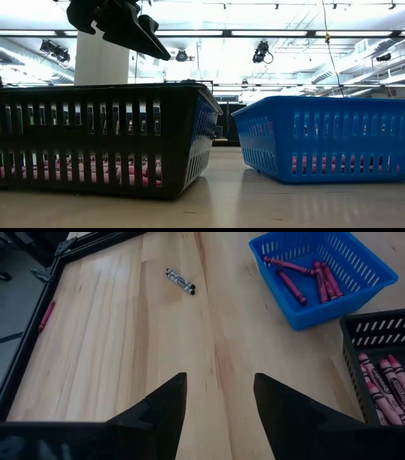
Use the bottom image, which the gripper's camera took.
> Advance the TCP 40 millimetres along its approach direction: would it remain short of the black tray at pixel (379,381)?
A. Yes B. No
A
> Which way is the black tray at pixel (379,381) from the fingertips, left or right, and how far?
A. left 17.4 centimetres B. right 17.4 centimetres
B
